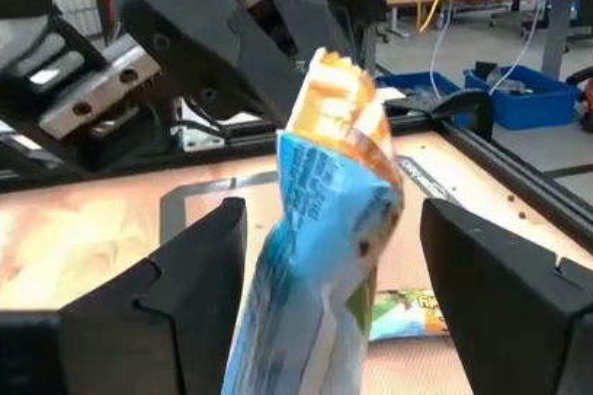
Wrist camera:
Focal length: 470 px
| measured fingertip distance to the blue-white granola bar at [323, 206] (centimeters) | 2.8 |
